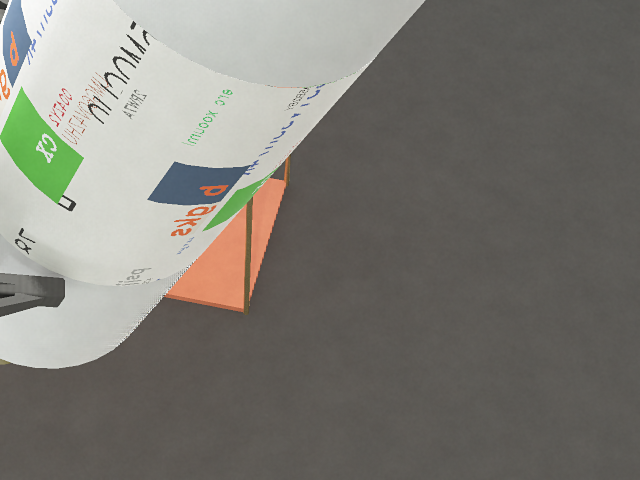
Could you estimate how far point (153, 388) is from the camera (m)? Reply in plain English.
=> The z-distance from the camera to point (153, 388) is 1.6 m.
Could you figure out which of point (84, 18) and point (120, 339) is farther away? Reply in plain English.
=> Ranking point (84, 18) and point (120, 339) by depth, the farther comes out as point (120, 339).
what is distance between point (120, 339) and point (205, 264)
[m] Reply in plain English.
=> The distance from point (120, 339) to point (205, 264) is 1.3 m.
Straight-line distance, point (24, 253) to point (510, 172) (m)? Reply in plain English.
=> The direct distance between point (24, 253) and point (510, 172) works out to 1.7 m.
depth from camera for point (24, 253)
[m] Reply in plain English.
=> In camera coordinates, point (24, 253) has a depth of 0.3 m.
